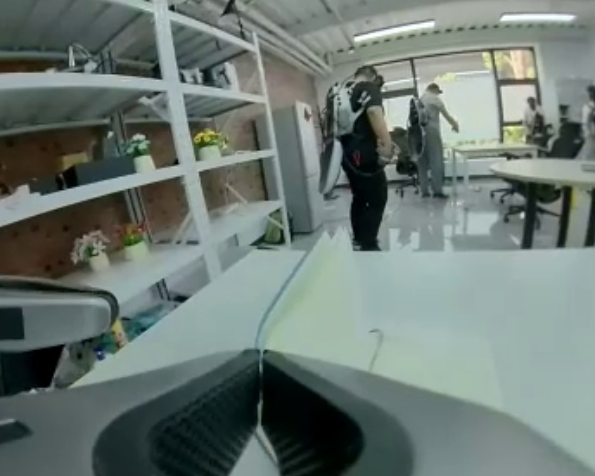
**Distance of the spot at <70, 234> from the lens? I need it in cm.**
116.1 cm

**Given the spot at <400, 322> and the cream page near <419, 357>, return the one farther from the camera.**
the spot at <400, 322>

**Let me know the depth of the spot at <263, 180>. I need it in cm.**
312.3 cm

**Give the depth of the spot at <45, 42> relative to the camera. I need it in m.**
0.765 m

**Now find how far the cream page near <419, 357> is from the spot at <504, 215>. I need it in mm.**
3428 mm

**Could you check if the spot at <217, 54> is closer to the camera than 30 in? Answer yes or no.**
no

